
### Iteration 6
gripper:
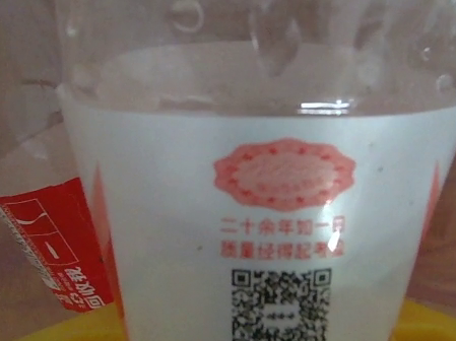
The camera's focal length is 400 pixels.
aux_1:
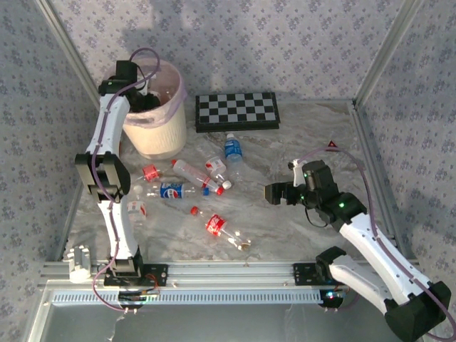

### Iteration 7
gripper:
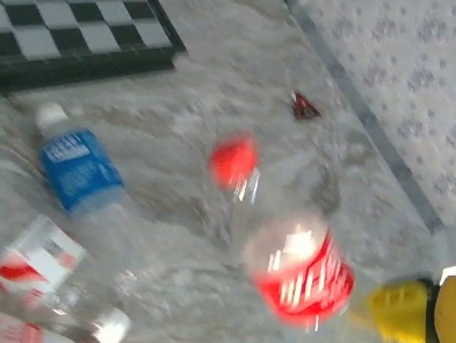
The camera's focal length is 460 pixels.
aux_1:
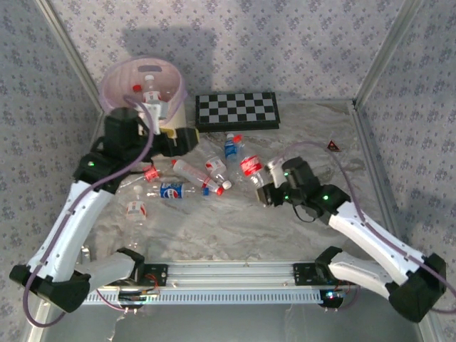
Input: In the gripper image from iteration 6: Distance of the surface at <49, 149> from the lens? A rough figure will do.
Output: Along the camera's viewing axis, the surface at <49, 149> is 0.11 m out.
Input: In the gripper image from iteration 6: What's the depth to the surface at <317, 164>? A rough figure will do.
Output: The range from the camera to the surface at <317, 164> is 0.05 m.
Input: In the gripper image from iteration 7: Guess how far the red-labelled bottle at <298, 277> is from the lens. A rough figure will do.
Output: The distance from the camera to the red-labelled bottle at <298, 277> is 0.31 m.
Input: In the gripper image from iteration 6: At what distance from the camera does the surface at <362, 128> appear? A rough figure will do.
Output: The surface at <362, 128> is at a depth of 0.05 m.
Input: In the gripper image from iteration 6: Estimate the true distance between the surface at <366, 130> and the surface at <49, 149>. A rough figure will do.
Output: As the crow flies, the surface at <366, 130> to the surface at <49, 149> is 0.09 m.
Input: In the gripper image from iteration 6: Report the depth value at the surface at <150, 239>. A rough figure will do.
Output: Along the camera's viewing axis, the surface at <150, 239> is 0.05 m out.
